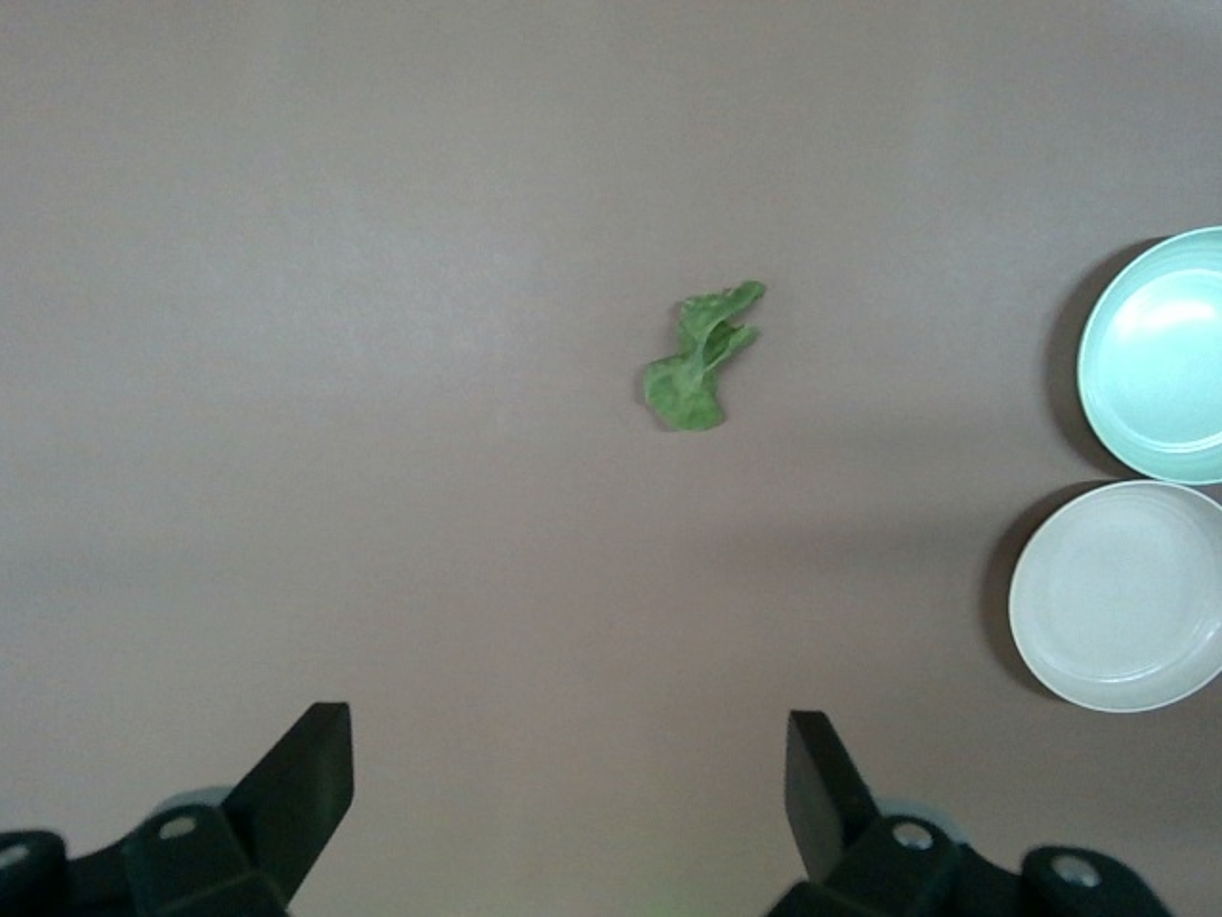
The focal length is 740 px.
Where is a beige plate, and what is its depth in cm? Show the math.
Pixel: (1123, 597)
Edge pixels: (1114, 484), (1114, 711)
Size in pixels = 711 - 484 = 227 px
True size: about 19.5 cm
Distance from the camera = focal length * true size / size in pixels = 740 * 19.5 / 227 = 63.6 cm
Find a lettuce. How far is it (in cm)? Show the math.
Pixel: (703, 360)
Edge pixels: (671, 426), (725, 291)
Size in pixels = sqrt((725 - 671)^2 + (426 - 291)^2) = 145 px
True size: about 11.4 cm
Distance from the camera = focal length * true size / size in pixels = 740 * 11.4 / 145 = 58.2 cm
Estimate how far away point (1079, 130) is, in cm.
57.2
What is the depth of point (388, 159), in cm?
59.0
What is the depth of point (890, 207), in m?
0.585
